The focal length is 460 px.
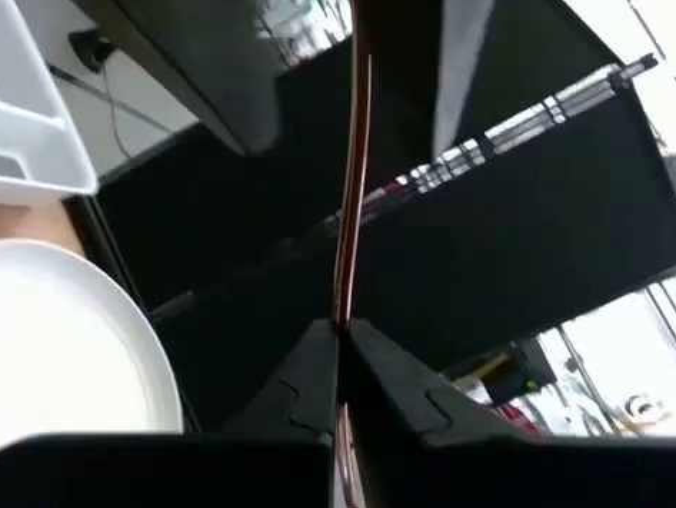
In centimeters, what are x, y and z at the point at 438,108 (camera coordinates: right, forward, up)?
(1.5, 7.3, 2.3)

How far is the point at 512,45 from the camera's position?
1171 mm

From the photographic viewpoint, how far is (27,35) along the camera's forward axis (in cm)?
33.6

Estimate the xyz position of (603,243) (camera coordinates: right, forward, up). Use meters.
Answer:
(0.655, 1.213, 0.025)

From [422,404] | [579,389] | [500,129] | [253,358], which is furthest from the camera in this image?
[579,389]

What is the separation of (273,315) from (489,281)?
0.59 metres

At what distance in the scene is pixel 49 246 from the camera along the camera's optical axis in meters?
0.29

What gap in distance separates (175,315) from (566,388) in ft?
8.68

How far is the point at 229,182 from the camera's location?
131.5cm

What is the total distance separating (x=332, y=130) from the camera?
4.168 feet

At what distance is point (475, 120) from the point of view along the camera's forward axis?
3.920ft

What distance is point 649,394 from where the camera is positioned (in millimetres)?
2967

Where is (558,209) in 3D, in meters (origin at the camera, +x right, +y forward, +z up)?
(0.543, 1.207, 0.110)

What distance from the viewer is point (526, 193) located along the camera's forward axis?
1207 millimetres

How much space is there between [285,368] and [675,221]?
4.546ft

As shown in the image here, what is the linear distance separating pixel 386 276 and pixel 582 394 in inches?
93.83

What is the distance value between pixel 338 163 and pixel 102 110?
184.3 cm

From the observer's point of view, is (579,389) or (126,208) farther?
(579,389)

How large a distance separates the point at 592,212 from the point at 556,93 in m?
0.30

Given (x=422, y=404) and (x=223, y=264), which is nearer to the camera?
(x=422, y=404)

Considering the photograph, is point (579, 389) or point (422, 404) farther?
point (579, 389)

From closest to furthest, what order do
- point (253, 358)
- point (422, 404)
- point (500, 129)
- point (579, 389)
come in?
point (422, 404) < point (500, 129) < point (253, 358) < point (579, 389)

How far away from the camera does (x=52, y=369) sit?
27.1 centimetres
